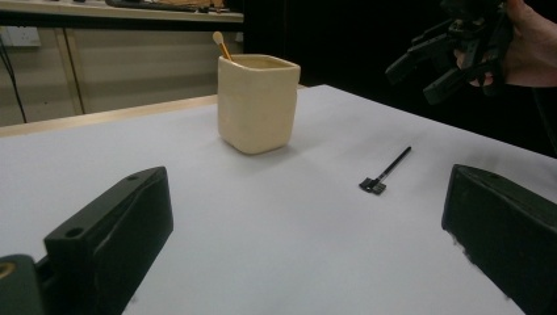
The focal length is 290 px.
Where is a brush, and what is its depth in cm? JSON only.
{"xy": [217, 36], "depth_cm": 34.1}
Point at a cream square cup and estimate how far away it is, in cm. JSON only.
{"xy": [258, 76], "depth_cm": 31.1}
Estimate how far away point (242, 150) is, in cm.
35.9
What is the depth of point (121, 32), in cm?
134.1
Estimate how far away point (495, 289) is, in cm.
22.2
